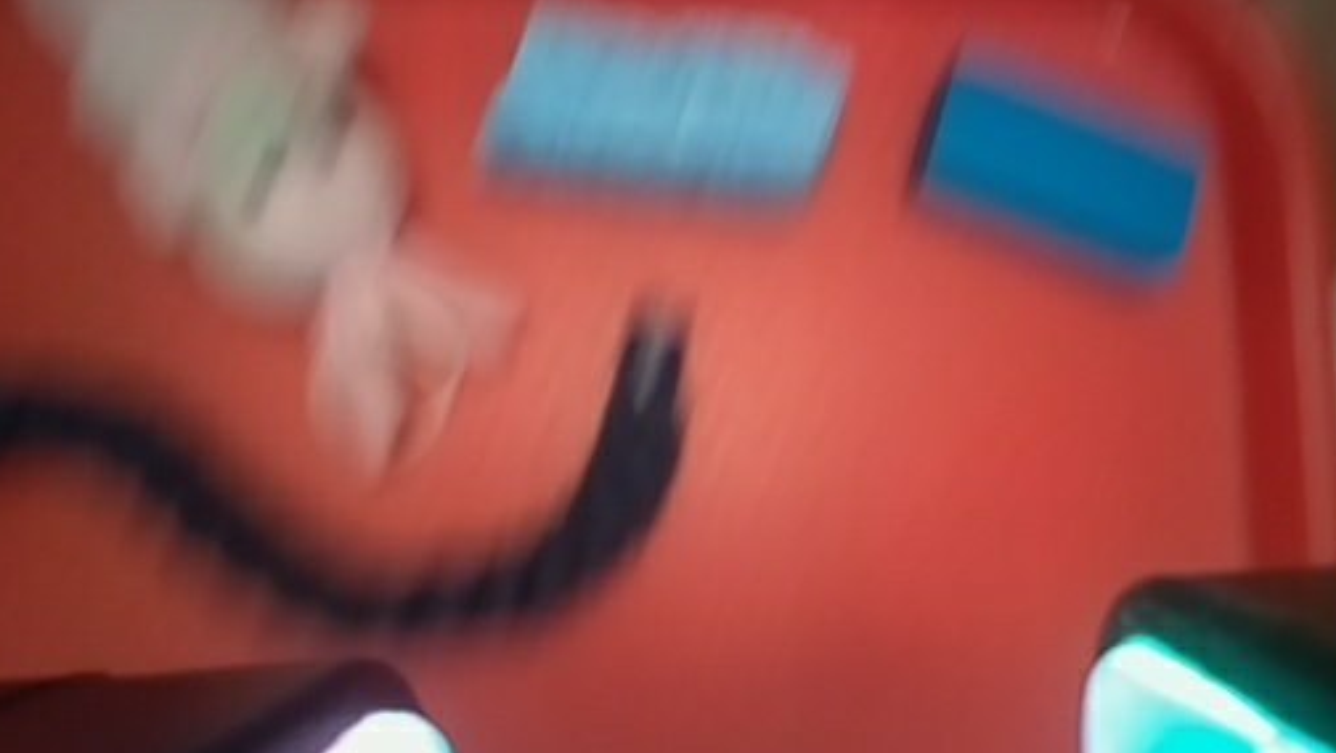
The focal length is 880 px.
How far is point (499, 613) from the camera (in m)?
0.181
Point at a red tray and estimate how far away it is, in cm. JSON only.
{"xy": [791, 743], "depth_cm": 18.8}
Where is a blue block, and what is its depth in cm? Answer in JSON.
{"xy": [1021, 120], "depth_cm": 19.8}
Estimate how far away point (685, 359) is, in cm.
19.2
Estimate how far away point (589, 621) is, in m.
0.184
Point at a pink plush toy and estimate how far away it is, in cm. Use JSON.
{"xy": [216, 86], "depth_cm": 17.3}
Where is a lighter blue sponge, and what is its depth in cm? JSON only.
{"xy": [632, 102], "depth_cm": 19.0}
